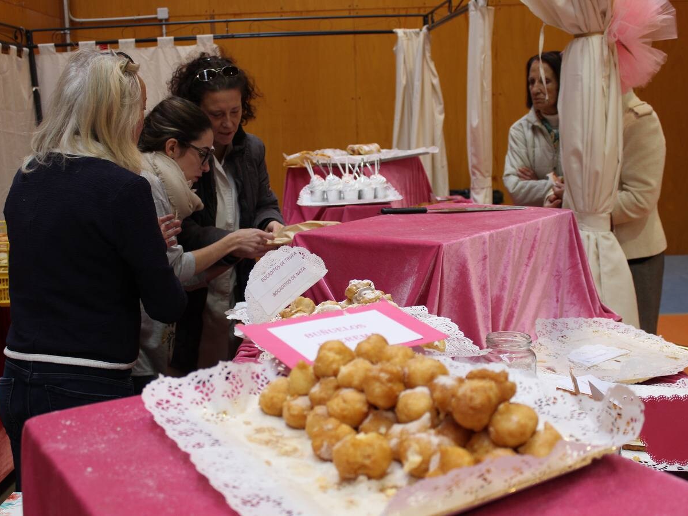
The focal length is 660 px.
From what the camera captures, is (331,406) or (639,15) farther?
(639,15)

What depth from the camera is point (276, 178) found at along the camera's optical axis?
6.58 meters

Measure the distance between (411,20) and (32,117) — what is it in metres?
3.62

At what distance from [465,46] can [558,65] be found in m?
3.59

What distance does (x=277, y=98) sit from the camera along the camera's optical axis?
6459 millimetres

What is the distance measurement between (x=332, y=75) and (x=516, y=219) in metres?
5.03

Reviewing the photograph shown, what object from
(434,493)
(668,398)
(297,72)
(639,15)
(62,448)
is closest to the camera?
(434,493)

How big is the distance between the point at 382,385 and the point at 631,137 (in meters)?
2.13

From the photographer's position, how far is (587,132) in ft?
7.41

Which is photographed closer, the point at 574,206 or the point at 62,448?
the point at 62,448

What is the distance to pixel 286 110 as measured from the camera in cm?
647

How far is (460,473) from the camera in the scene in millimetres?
567

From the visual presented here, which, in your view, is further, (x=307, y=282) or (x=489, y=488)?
(x=307, y=282)

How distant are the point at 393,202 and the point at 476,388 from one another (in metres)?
2.48

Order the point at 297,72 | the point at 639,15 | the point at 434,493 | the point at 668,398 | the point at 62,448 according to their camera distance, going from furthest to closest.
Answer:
the point at 297,72, the point at 639,15, the point at 668,398, the point at 62,448, the point at 434,493

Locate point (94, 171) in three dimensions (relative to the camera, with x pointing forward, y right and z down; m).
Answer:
(1.33, -0.51, -0.18)

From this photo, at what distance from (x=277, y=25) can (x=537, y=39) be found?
8.27 feet

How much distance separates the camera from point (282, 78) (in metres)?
6.43

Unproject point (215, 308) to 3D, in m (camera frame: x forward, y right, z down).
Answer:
(2.33, -0.46, 0.18)

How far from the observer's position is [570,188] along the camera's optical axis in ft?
7.72

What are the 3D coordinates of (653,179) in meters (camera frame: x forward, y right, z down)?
(2.45, 1.15, -0.29)

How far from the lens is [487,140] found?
13.2 ft

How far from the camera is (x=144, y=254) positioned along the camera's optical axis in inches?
54.2
